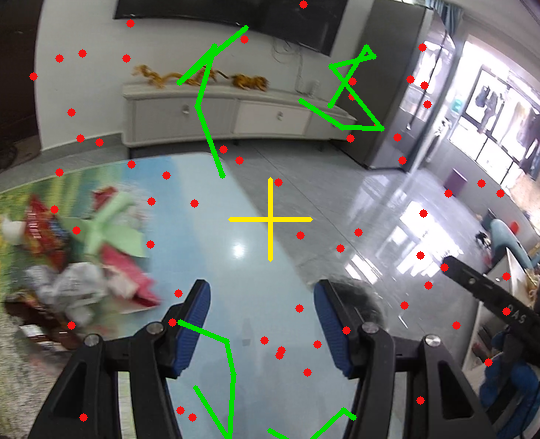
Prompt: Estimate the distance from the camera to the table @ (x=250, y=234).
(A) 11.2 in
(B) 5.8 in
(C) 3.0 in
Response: (A)

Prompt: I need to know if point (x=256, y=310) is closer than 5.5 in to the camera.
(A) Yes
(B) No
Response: (B)

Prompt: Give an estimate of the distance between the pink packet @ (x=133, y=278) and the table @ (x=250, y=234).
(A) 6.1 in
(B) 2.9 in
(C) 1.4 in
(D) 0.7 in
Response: (A)

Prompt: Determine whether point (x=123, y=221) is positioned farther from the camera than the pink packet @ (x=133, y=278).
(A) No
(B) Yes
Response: (B)

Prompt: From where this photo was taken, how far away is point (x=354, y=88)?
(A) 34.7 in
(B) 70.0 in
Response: (B)

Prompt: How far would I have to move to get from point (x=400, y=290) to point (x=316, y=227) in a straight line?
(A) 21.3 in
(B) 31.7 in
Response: (A)

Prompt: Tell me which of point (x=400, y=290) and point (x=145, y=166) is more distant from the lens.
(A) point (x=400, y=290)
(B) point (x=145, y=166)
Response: (A)

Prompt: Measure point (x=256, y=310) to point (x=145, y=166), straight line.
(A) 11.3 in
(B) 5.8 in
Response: (A)

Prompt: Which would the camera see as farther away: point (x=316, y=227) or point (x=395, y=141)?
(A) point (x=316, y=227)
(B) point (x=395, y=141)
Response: (B)

